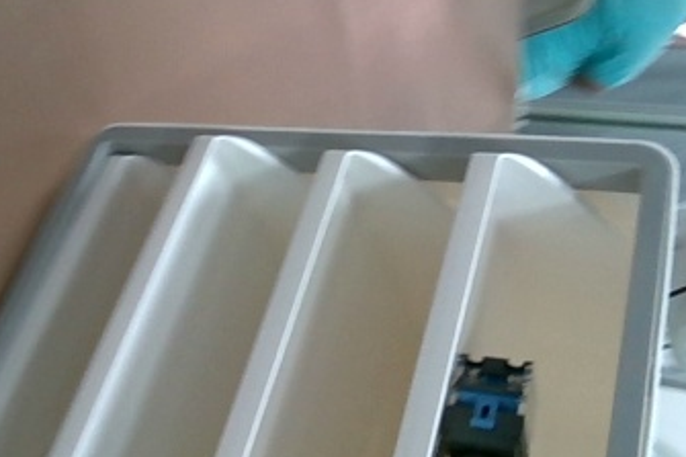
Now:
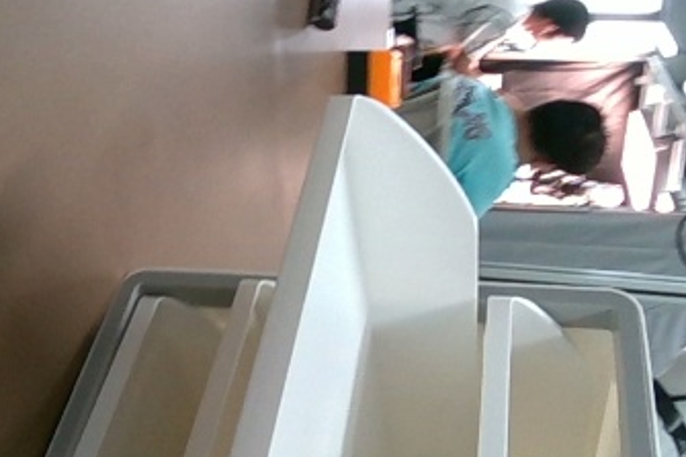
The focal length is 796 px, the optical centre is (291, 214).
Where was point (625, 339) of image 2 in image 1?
[646, 204]
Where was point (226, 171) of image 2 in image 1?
[251, 10]
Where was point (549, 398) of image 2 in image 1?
[559, 276]
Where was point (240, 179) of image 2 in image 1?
[275, 19]
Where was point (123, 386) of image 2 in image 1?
[79, 252]
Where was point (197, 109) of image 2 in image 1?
out of view
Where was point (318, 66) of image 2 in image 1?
out of view
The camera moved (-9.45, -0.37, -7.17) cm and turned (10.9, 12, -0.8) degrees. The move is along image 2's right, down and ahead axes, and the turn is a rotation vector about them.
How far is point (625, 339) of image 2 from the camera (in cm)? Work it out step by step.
Same point in image 1: (646, 204)
Lens distortion: small
Corrected for the turn = (646, 204) rotated by (-10.9, -12, 0.8) degrees = (463, 357)
Parallax in x = 463 - 625 = -162 px
Pixels from centre = 463 - 291 = 172 px
Depth = (focal length · move right - pixels from centre · move ahead) / parallax = (796 · (-9.45) - 172 · (-7.17)) / (-162) = (-7522.2 - (-1233.24)) / (-162) = -6288.96 / (-162) = 38.8 cm
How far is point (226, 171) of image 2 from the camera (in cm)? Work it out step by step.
Same point in image 1: (251, 10)
Lens distortion: small
Corrected for the turn = (251, 10) rotated by (-10.9, -12, 0.8) degrees = (85, 161)
Parallax in x = 85 - 226 = -141 px
Pixels from centre = 85 - 291 = -206 px
Depth = (focal length · move right - pixels from centre · move ahead) / parallax = (796 · (-9.45) - (-206) · (-7.17)) / (-141) = (-7522.2 - 1477.02) / (-141) = -8999.22 / (-141) = 63.8 cm
